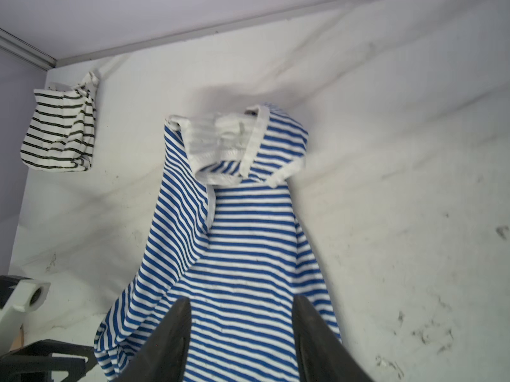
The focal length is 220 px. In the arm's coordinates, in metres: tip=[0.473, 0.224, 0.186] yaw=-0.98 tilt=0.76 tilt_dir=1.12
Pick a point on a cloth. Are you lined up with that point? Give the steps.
Cloth: pixel (244, 251)
Going straight down, the gripper lands at: (301, 257)
Offset right in the image ≈ -0.070 m
Offset up in the image ≈ 0.002 m
Image right, in the arm's axes = (cos(yaw), sin(yaw)) = (cos(-0.98), sin(-0.98)) = (0.557, -0.830)
Image up, in the arm's axes = (-sin(yaw), cos(yaw)) = (0.830, 0.557)
Move = offset right · image right + offset up · image up = -0.070 · (0.557, -0.830) + 0.002 · (0.830, 0.557) = (-0.037, 0.059) m
New position = tip + move = (0.473, 0.224) + (-0.037, 0.059) = (0.436, 0.283) m
Distance to move = √((-0.037)² + 0.059²) = 0.070 m
Lined up (within 0.02 m)? 0.070 ≥ 0.02, so no
